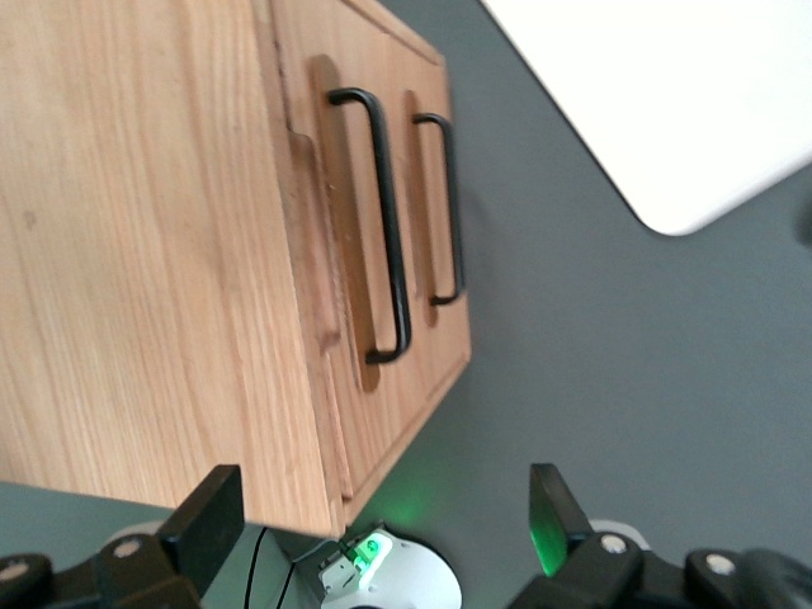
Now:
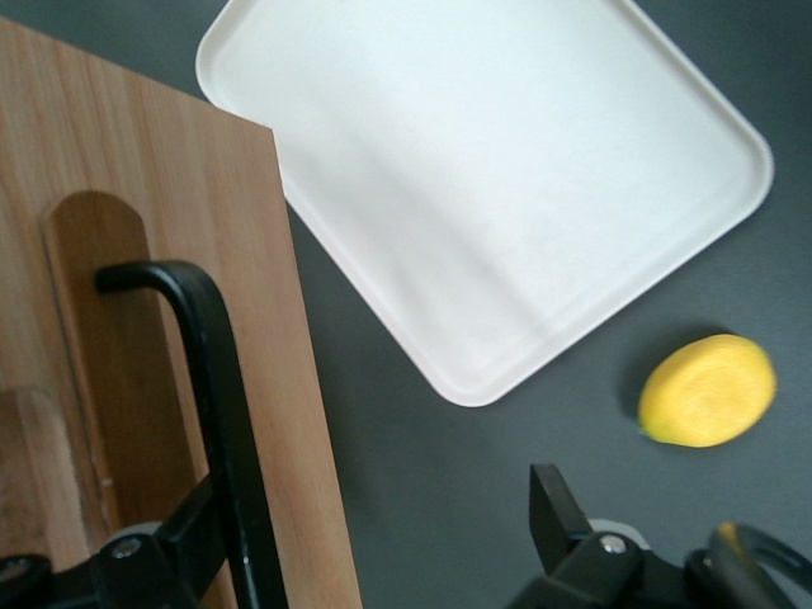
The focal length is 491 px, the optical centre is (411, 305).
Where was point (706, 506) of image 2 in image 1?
out of view
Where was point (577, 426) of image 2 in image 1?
[760, 260]
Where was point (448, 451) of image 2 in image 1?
[642, 280]
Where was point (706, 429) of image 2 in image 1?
out of view
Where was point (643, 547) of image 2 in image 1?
on the gripper
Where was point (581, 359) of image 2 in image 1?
[773, 206]
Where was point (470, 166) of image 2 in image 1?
[703, 41]
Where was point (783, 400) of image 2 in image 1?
out of view
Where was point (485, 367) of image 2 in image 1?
[687, 211]
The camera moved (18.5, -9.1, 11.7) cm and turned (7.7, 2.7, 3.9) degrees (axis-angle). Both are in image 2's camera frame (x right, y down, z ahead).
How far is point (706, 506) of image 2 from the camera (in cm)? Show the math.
In image 1: out of view, so can't triangulate
Depth by eye ≈ 34.1 cm
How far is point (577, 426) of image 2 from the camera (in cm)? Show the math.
In image 1: (760, 260)
Lens distortion: small
Without the rotation = (760, 260) rotated by (-7.7, -2.7, -3.9) degrees = (723, 304)
Shift in x = 723 - 577 = 146 px
Pixels from centre = 723 - 411 = 312 px
Depth = (focal length · move right - pixels from centre · move ahead) / shift = (491 · 18.5 - 312 · 11.7) / 146 = (9083.5 - 3650.4) / 146 = 5433.1 / 146 = 37.2 cm
